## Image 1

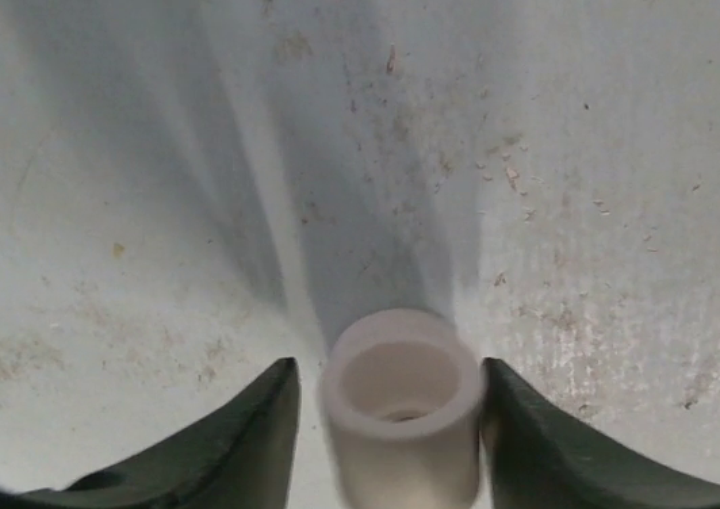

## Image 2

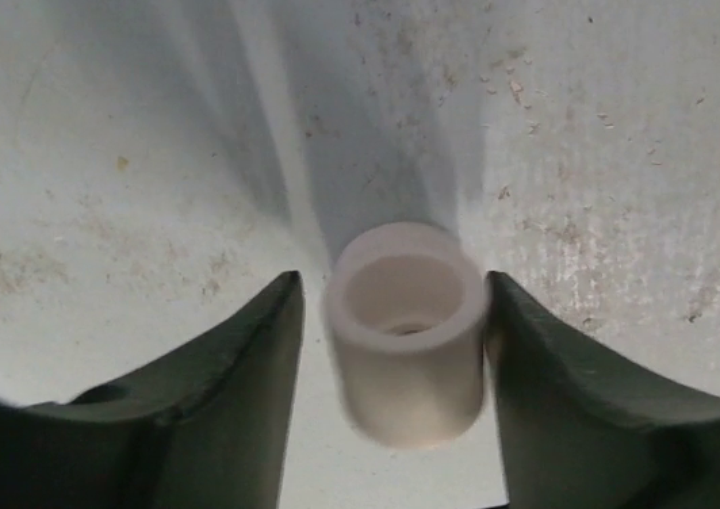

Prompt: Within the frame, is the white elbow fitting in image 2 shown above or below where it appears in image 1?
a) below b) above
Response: b

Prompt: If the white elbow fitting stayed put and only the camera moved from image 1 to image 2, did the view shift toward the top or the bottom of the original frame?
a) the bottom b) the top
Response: a

